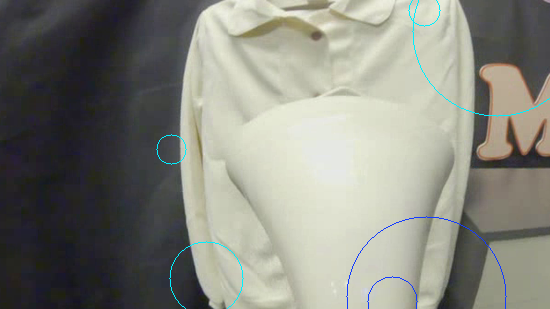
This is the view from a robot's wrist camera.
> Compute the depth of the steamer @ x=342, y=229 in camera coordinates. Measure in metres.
Roughly 0.103 m from the viewpoint.
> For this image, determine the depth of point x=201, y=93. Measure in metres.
The depth is 0.443 m.
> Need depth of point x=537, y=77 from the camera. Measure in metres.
Somewhere near 0.593 m.
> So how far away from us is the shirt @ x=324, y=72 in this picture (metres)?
The shirt @ x=324, y=72 sits about 0.374 m away.
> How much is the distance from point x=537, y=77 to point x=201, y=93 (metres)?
Roughly 0.848 m.
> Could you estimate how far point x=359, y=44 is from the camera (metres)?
About 0.356 m.
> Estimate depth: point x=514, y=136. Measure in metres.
About 0.652 m.
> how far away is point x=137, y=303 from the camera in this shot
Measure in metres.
Its depth is about 0.552 m.
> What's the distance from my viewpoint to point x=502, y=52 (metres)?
0.614 m from the camera.
